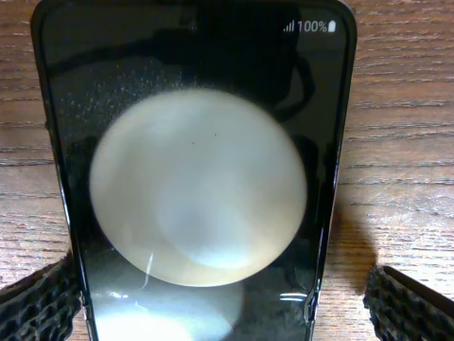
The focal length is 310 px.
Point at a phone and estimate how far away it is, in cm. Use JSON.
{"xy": [260, 50], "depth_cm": 7.2}
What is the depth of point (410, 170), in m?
0.087
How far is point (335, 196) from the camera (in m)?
0.089
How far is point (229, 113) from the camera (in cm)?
7.5
